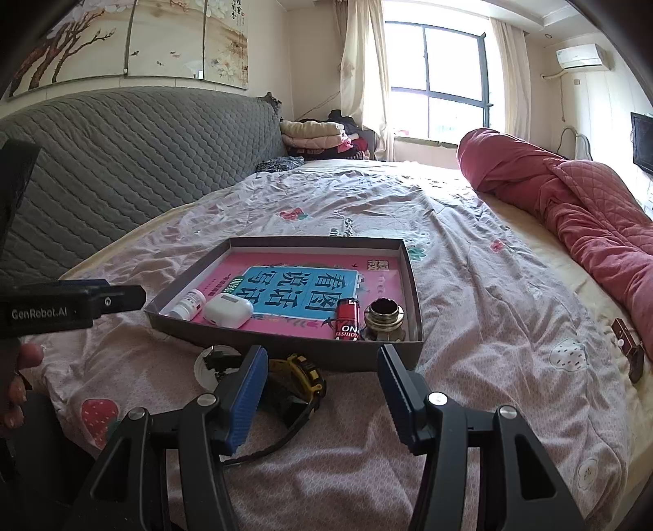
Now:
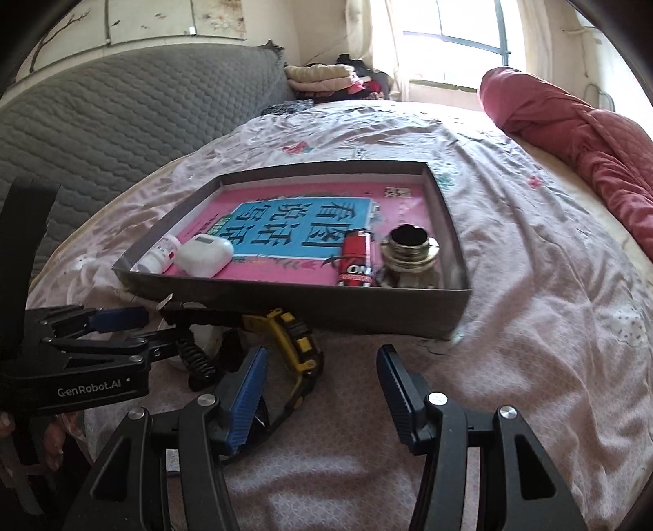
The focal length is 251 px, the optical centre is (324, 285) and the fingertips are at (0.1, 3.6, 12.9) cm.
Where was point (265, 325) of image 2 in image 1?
[285, 365]
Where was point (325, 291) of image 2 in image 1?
[325, 343]
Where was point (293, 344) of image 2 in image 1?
[306, 374]
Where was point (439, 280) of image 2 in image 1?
[406, 334]
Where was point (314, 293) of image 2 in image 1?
[318, 344]
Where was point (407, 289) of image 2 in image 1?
[381, 342]
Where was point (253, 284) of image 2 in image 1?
[271, 336]
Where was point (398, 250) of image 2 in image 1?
[376, 316]
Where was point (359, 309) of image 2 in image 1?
[349, 355]
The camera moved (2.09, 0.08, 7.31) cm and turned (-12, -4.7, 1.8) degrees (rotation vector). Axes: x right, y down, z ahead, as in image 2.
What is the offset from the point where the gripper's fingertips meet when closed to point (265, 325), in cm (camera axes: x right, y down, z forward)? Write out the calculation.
Same point in image 1: (285, 365)
Lens distortion: small
With the camera's turn undone = (285, 365) rotated by (12, 4.7, -1.8) degrees = (309, 310)
Shift in x = 309 − 265 = 44 px
Pixels from centre = 309 − 324 = -15 px
Depth = (focal length × move right − pixels from centre × move ahead) / shift = (251 × 2.09 − (-15) × 7.31) / 44 = (524.59 − (-109.65)) / 44 = 634.24 / 44 = 14.4 cm
Right of the camera = (x − centre x) × depth / focal length = (265 − 324) × 14.4 / 251 = -3.4 cm
Down from the camera = (y − centre y) × depth / focal length = (325 − 285) × 14.4 / 251 = 2.3 cm
Offset = (right, down, depth) − fingertips = (-3.4, 2.3, 14.4) − (0.1, 3.6, 12.9) = (-3.5, -1.3, 1.5) cm
Between the fingers? no
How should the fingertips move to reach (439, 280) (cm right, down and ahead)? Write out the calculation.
Same point in image 1: (406, 334)
Lens distortion: too large to triangulate
Estimated depth ≈ 15.4 cm
Right of the camera ≈ 7.7 cm
Down from the camera ≈ -0.4 cm
Offset = (right, down, depth) − fingertips = (7.7, -0.4, 15.4) − (0.1, 3.6, 12.9) = (7.6, -4.0, 2.5) cm
Between the fingers? no
